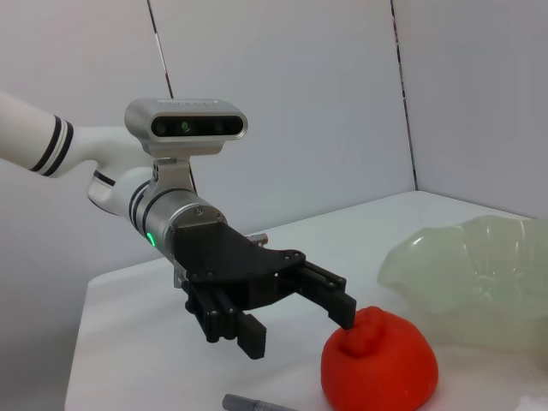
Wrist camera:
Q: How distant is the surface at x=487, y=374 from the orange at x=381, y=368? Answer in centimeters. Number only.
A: 9.8
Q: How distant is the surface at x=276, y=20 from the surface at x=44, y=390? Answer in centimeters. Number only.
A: 72.3
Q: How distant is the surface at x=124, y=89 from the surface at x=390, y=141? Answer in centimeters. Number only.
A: 47.1
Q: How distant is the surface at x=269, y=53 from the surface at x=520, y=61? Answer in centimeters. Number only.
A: 39.1
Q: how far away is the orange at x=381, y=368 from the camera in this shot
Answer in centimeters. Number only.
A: 35.3
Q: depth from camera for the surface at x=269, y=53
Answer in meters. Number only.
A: 0.872
